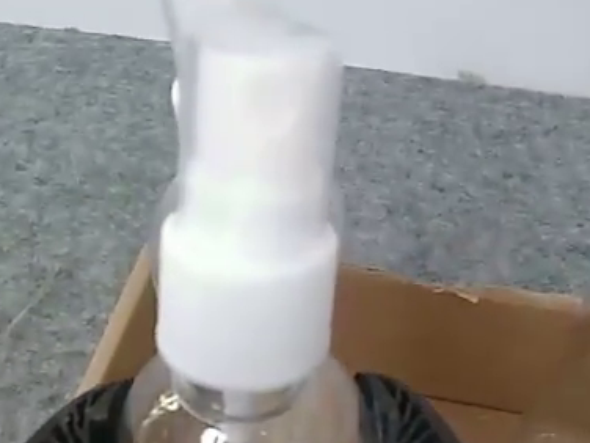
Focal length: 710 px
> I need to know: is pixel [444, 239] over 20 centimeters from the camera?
yes
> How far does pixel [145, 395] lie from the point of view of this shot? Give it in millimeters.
109 millimeters
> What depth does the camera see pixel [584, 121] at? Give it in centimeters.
31.7 centimeters
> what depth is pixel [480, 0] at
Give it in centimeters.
30.9 centimeters
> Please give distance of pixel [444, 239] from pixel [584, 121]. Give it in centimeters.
10.0 centimeters
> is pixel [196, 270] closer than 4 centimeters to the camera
no
